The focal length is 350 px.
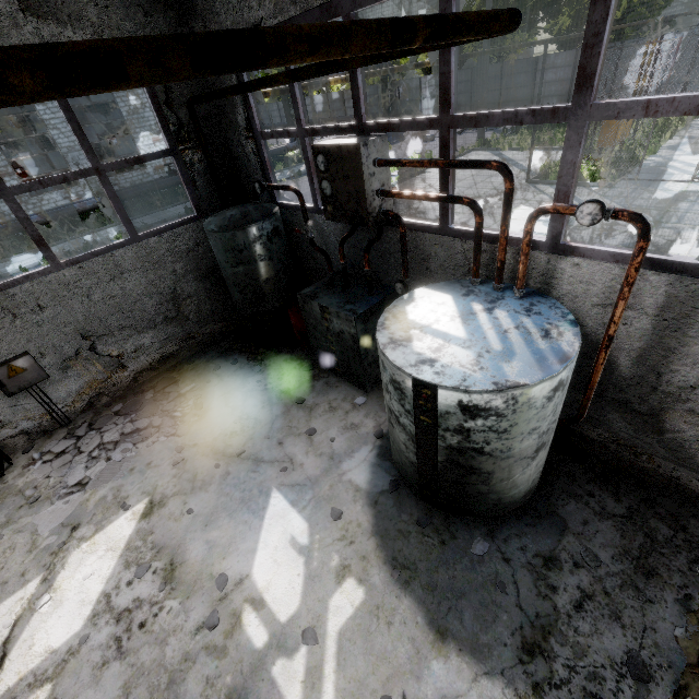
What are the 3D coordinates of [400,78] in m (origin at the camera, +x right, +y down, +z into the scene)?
(5.77, -30.82, 39.69)

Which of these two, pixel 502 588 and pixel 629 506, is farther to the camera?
pixel 629 506

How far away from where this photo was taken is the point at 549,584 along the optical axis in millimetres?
3570

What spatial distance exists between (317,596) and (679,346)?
442 cm

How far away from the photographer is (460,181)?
53.3ft

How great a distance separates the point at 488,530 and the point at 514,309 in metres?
2.56

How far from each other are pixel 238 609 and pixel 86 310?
561cm

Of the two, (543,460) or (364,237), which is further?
(364,237)

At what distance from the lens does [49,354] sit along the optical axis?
618 cm

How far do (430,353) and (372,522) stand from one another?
7.79ft

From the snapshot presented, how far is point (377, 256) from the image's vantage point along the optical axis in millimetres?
5590

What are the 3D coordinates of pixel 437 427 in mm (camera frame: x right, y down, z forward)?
(854, 759, 3396)

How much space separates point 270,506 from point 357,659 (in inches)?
78.4

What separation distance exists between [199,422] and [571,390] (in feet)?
19.0

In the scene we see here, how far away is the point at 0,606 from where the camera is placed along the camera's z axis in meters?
4.24

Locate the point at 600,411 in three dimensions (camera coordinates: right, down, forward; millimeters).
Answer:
(3012, 741, 4199)

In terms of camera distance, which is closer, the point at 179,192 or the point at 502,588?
the point at 502,588

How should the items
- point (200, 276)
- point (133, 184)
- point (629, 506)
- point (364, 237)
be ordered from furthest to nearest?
point (133, 184) → point (200, 276) → point (364, 237) → point (629, 506)

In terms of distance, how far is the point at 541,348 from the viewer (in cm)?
320

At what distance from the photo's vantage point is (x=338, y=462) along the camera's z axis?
5117 mm

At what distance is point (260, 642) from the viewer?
140 inches

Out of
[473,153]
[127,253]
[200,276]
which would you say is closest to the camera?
[127,253]

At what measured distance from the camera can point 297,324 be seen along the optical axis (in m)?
6.96
